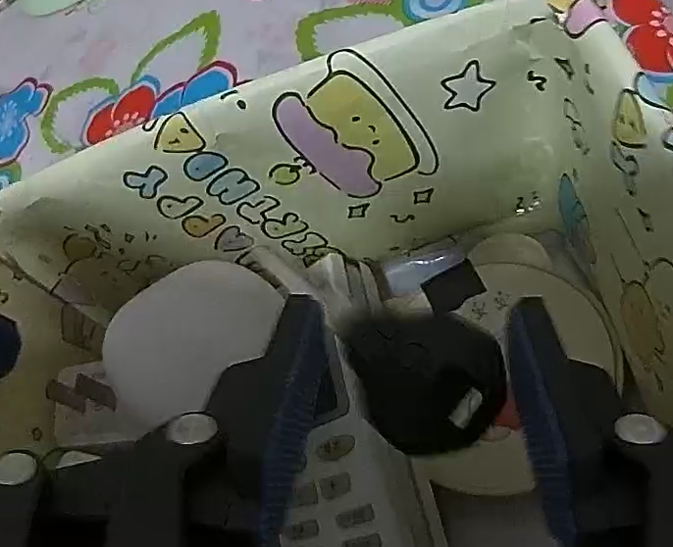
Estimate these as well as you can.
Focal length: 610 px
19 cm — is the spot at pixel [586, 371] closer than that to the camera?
Yep
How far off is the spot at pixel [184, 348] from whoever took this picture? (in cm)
15.0 cm
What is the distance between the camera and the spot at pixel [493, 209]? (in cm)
18.0 cm
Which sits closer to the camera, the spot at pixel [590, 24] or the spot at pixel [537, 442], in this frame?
The spot at pixel [537, 442]
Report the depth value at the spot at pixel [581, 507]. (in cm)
6.9 cm
